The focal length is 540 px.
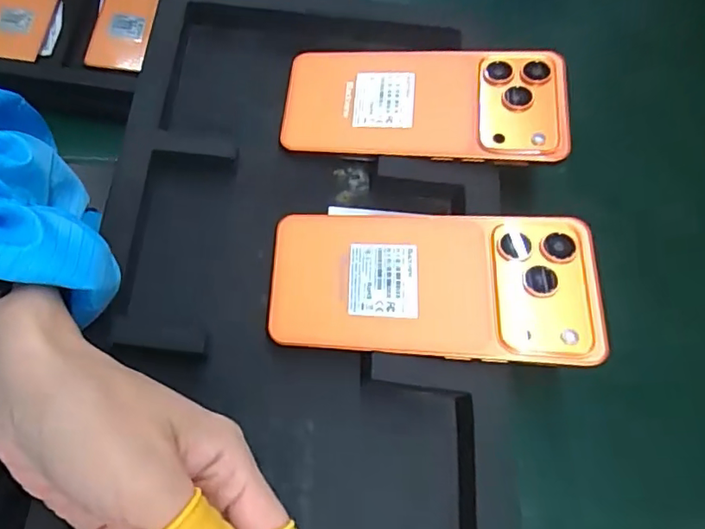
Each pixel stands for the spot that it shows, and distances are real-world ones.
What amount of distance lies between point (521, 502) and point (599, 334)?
90mm

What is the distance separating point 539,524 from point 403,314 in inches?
4.56

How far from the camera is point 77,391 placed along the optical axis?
0.176 meters

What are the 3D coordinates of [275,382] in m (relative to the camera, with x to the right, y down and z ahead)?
(-0.044, 0.063, 0.299)

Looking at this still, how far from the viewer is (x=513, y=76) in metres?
0.336

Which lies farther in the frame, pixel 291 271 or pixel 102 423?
pixel 291 271

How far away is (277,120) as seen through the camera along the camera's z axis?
343mm

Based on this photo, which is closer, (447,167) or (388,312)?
(388,312)

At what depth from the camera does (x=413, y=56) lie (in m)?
0.350

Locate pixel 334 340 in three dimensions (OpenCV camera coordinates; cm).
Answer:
(-1.2, 3.9, 29.6)

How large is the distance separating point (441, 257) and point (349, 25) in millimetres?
174

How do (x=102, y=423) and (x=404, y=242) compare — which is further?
(x=404, y=242)

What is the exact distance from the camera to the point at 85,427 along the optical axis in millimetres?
169

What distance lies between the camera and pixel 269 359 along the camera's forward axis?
300mm

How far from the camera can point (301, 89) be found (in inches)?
13.42

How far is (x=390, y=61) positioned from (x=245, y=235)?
0.147 metres

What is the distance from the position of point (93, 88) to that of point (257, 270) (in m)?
0.368

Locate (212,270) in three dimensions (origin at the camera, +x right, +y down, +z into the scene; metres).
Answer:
(-0.084, 0.003, 0.312)

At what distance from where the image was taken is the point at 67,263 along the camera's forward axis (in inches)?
8.04

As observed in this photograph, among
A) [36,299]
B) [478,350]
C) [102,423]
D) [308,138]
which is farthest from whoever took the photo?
[308,138]

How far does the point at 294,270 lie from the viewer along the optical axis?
31.2 centimetres

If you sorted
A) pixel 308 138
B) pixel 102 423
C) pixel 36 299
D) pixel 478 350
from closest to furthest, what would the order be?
pixel 102 423, pixel 36 299, pixel 478 350, pixel 308 138
